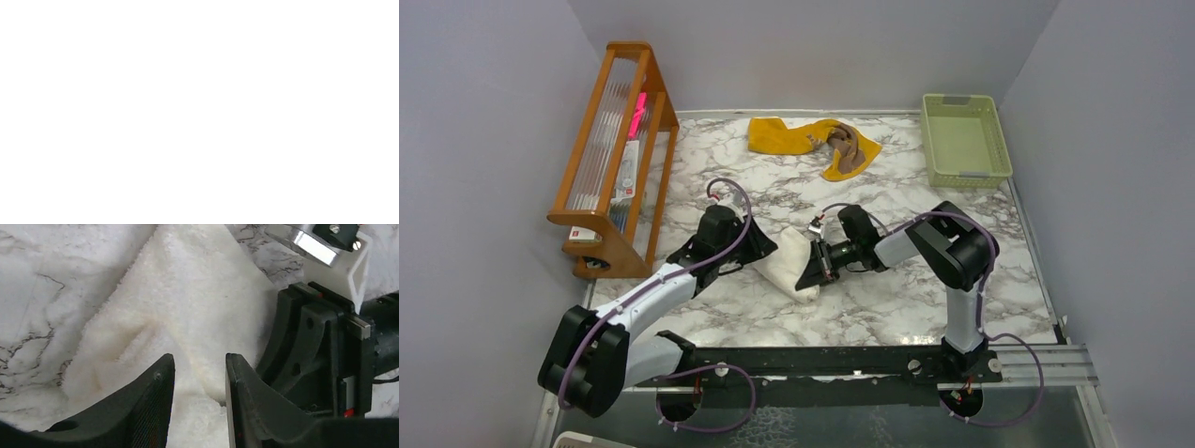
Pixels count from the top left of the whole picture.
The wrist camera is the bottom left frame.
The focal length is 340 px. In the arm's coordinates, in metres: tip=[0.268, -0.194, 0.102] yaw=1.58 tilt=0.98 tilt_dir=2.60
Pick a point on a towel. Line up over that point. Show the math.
Towel: pixel (186, 298)
Spot straight below the gripper: (140, 343)
Gap right in the picture ≈ 0.038 m
Gap up in the picture ≈ 0.025 m
Picture right, in the arm's axes = (cos(yaw), sin(yaw)) = (cos(1.58), sin(1.58)) = (-0.009, 1.000)
Picture up, in the arm's axes = (-sin(yaw), cos(yaw)) = (-1.000, -0.009)
Move = gap right · picture right + gap up · picture up = 0.038 · (-0.009, 1.000) + 0.025 · (-1.000, -0.009) = (-0.025, 0.038) m
New position = tip + move = (0.268, -0.194) + (-0.025, 0.038) = (0.243, -0.156) m
Distance to move = √((-0.025)² + 0.038²) = 0.045 m
Lined up before moving (within 0.02 m)? 0.045 ≥ 0.02, so no
